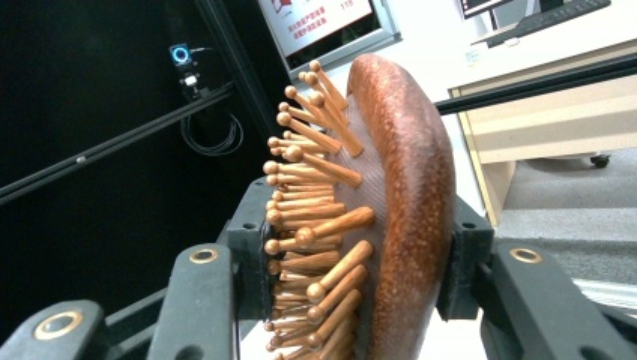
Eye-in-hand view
How far does the camera sit from the spot at pixel (104, 306)? In m, please. Round it.
Answer: 1.12 meters.
How far does the camera sit from the spot at pixel (367, 21)? In m, please. Round it.
Answer: 1.26 meters.
How far does the camera sit from the spot at pixel (619, 92)? In m, please. Round it.
Answer: 0.99 meters.
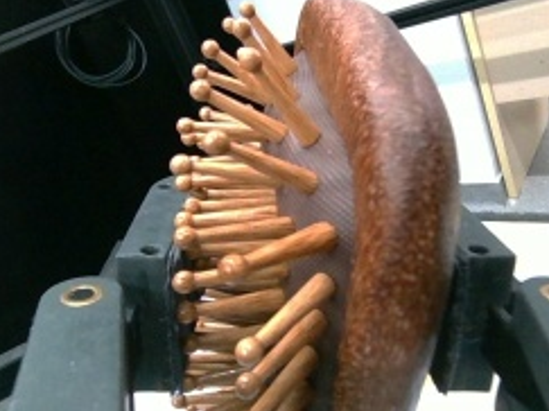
How far does the camera sit from the spot at pixel (538, 303)? In m, please. Round it.
Answer: 0.08 meters.
How far does the camera sit from the spot at pixel (46, 41)? In m, please. Round it.
Answer: 1.30 meters.
How far does the camera sit from the spot at pixel (518, 184)? In m, please. Round it.
Answer: 1.54 meters.
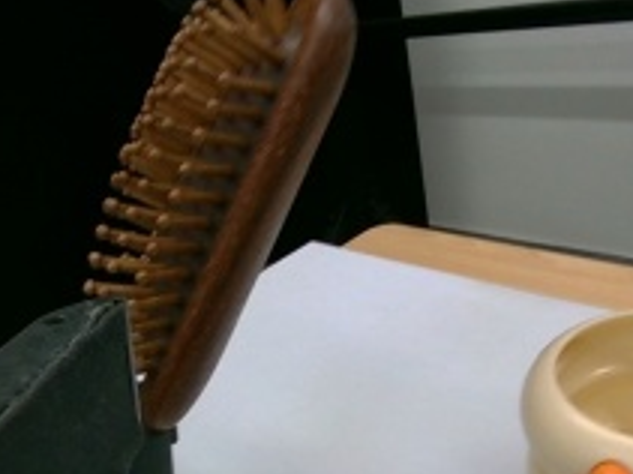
How far does the camera sit from the spot at pixel (232, 400)? In m, please. Round it.
Answer: 0.43 meters.
How far does the camera sit from the spot at pixel (595, 76)? In m, please. Round it.
Answer: 1.37 meters.
How far does the camera sit from the spot at pixel (616, 28)? In m, please. Round it.
Answer: 1.30 meters.
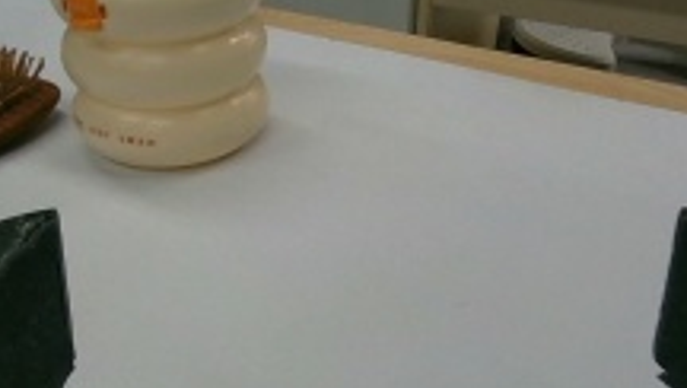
How far does the camera sit from the spot at pixel (535, 4)? In m, please. Round it.
Answer: 1.46 meters.
How far does the camera sit from the spot at pixel (36, 373)? In m, please. Round it.
Answer: 0.08 meters.
How far does the camera sit from the spot at pixel (36, 179)? In m, please. Round it.
Answer: 0.33 meters.
